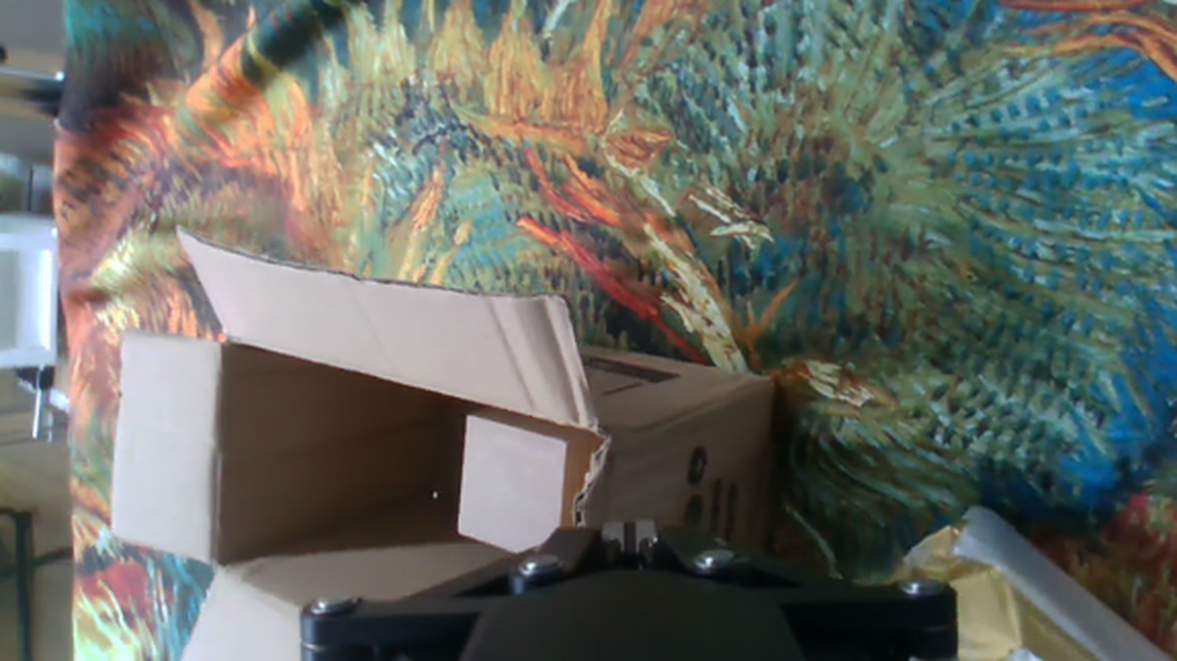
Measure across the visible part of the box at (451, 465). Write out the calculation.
Real span: about 29.8 cm
Edge pixels: (117, 442), (765, 487)
Span in pixels = sqrt((765 - 117)^2 + (487 - 442)^2) = 650 px
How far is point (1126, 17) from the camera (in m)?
0.347
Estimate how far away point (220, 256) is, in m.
0.368
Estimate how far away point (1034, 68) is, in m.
0.366
